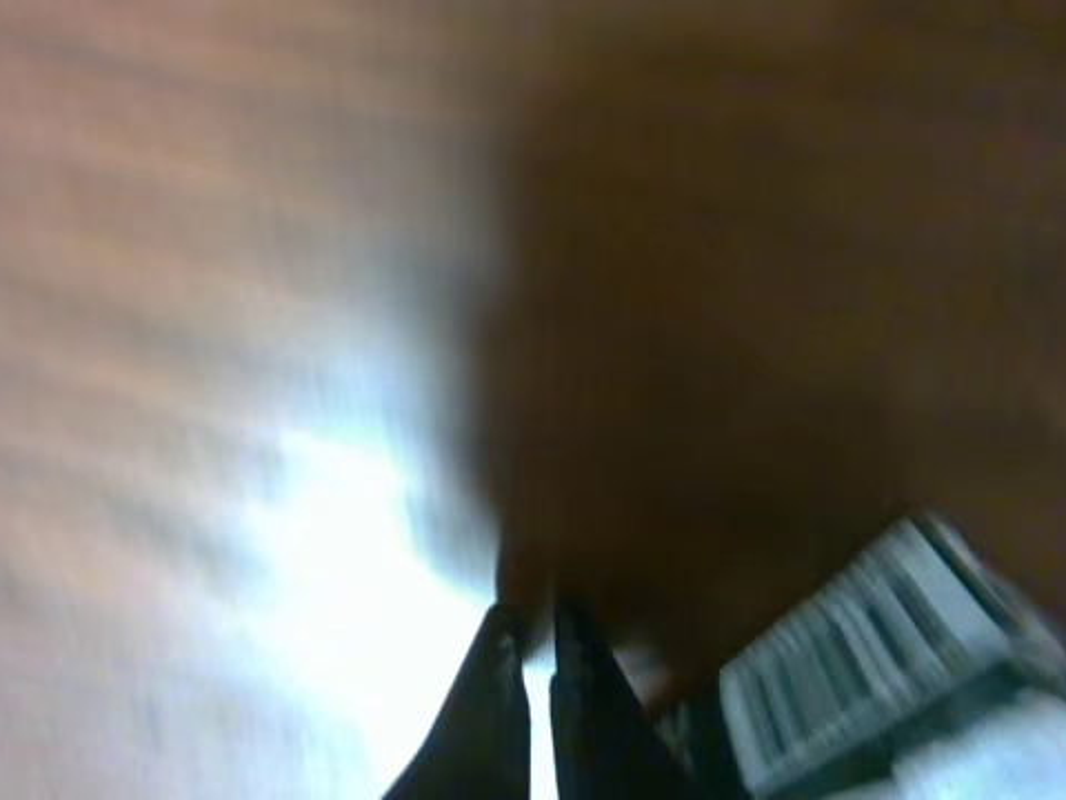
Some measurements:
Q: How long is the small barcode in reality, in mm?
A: 33 millimeters
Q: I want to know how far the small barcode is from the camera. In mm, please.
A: 85 millimeters
